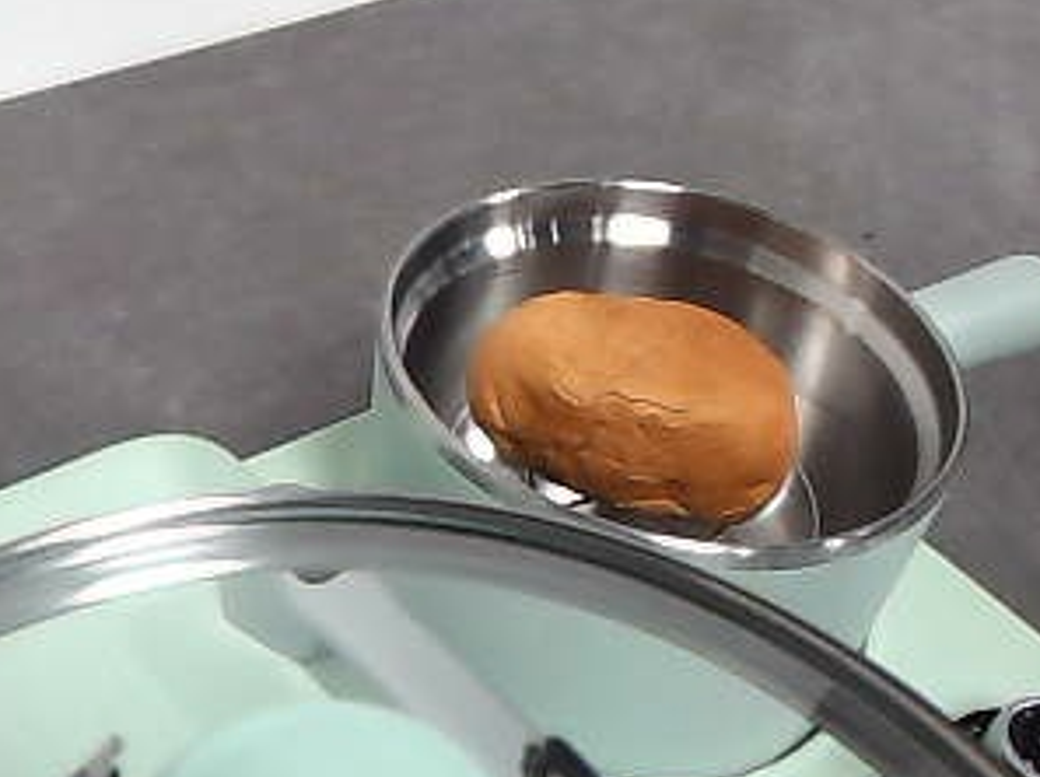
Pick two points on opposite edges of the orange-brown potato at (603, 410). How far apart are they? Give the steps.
Physical span ~ 8.8 cm
Endpoints: (467, 395), (801, 432)
Span in the image = sqrt((801 - 467)**2 + (432 - 395)**2) = 336 px
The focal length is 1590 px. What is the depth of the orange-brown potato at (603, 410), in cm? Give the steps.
Depth = focal length * physical span / span in the image = 1590 * 8.8 / 336 = 41.6 cm
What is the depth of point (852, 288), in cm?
45.4
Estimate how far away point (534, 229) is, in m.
0.473
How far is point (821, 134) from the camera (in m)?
0.792
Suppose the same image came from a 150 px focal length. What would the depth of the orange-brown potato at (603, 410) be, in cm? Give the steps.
Depth = focal length * physical span / span in the image = 150 * 8.8 / 336 = 3.9 cm
